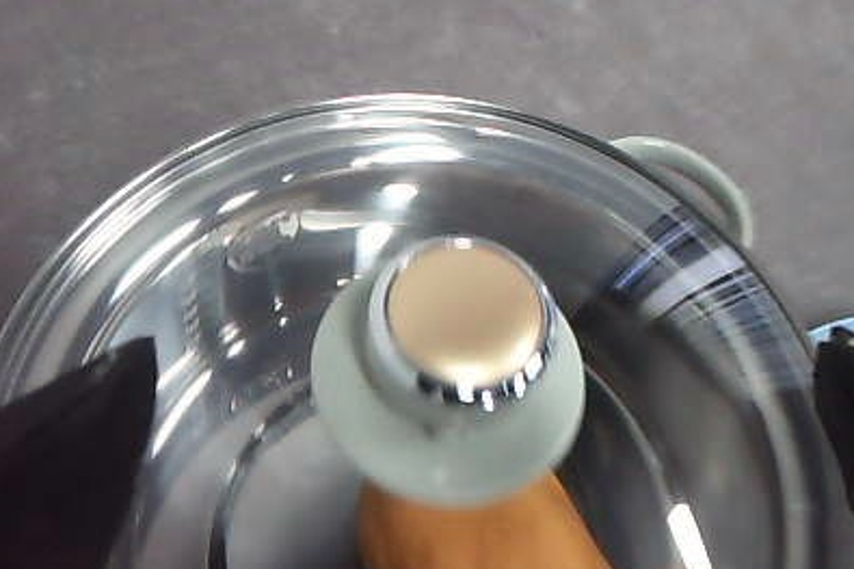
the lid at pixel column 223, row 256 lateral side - left
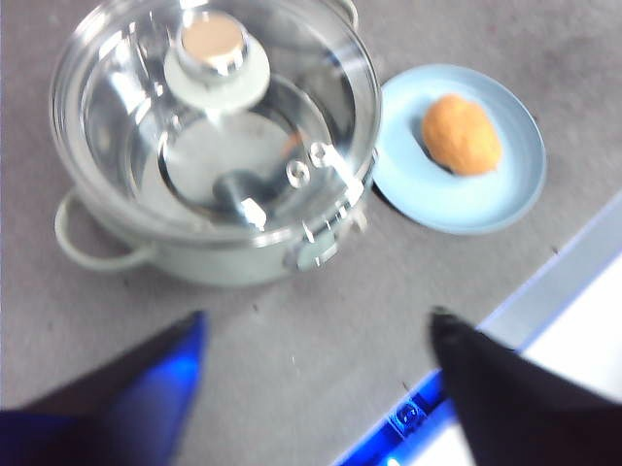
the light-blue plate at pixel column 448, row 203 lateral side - right
